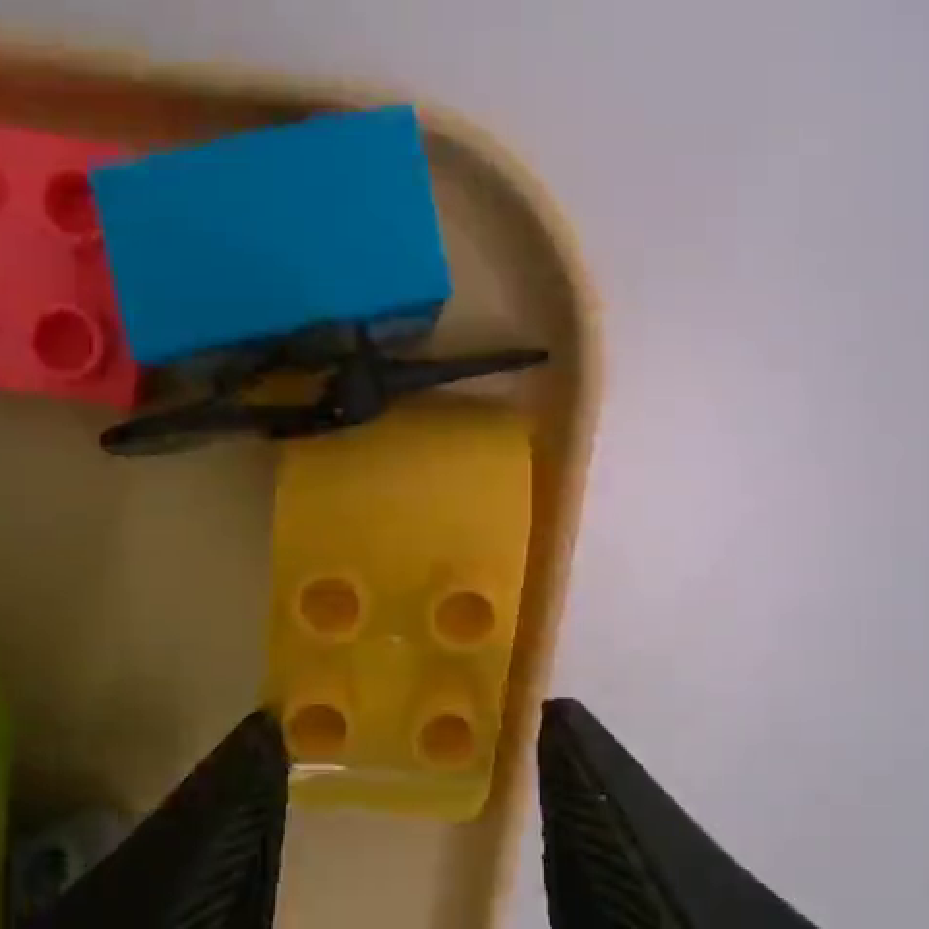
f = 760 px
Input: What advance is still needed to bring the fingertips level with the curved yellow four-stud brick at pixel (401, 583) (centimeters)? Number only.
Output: 0.6
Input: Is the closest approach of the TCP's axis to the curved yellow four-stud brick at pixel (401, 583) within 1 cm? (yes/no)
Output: no
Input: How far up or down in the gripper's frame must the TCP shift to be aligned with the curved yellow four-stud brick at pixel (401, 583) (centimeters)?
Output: 2.0 up
